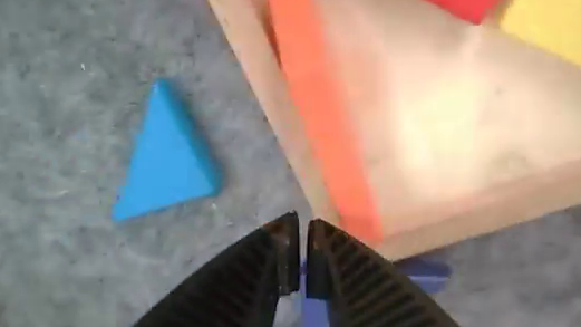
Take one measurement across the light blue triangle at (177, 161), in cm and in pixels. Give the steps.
Real span: about 2.4 cm
Edge pixels: (135, 148), (220, 175)
Span in the image = sqrt((220 - 135)^2 + (175 - 148)^2) = 89 px
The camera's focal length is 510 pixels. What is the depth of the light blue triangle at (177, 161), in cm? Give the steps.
Depth = focal length * real span / span in the image = 510 * 2.4 / 89 = 13.8 cm
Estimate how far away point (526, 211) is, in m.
0.153
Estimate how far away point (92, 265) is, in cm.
16.8
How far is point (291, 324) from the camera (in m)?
0.181
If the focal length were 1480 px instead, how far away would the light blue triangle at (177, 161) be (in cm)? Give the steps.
Depth = focal length * real span / span in the image = 1480 * 2.4 / 89 = 39.9 cm
